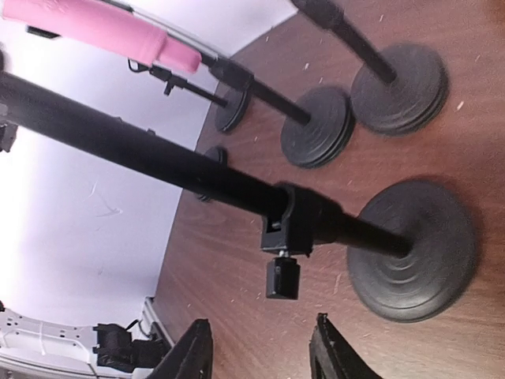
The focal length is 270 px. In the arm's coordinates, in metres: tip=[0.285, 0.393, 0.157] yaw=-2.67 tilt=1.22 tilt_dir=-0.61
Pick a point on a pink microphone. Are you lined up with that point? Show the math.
Pink microphone: pixel (95, 23)
Spot straight below the gripper: (403, 318)
Gap right in the picture ≈ -0.024 m
Gap up in the picture ≈ 0.167 m
Picture right, in the arm's axes = (cos(yaw), sin(yaw)) = (cos(-2.67), sin(-2.67)) = (-0.891, -0.454)
Picture up, in the arm's axes = (-sin(yaw), cos(yaw)) = (0.454, -0.891)
Move = gap right * picture right + gap up * picture up = -0.024 * (-0.891, -0.454) + 0.167 * (0.454, -0.891) = (0.097, -0.138) m
Goal = tip + move = (0.285, 0.393) + (0.097, -0.138) = (0.382, 0.255) m
Distance to move = sqrt(0.097^2 + (-0.138)^2) = 0.169 m
Lined up (within 0.02 m)? 0.169 >= 0.02, so no
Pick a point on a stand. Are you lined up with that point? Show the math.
Stand: pixel (400, 87)
Spot straight below the gripper: (403, 318)
Gap right in the picture ≈ 0.061 m
Gap up in the picture ≈ 0.186 m
Picture right, in the arm's axes = (cos(yaw), sin(yaw)) = (cos(-2.67), sin(-2.67)) = (-0.891, -0.454)
Picture up, in the arm's axes = (-sin(yaw), cos(yaw)) = (0.454, -0.891)
Move = gap right * picture right + gap up * picture up = 0.061 * (-0.891, -0.454) + 0.186 * (0.454, -0.891) = (0.030, -0.193) m
Goal = tip + move = (0.285, 0.393) + (0.030, -0.193) = (0.315, 0.200) m
Distance to move = sqrt(0.030^2 + (-0.193)^2) = 0.195 m
Lined up (within 0.02 m)? 0.195 >= 0.02, so no
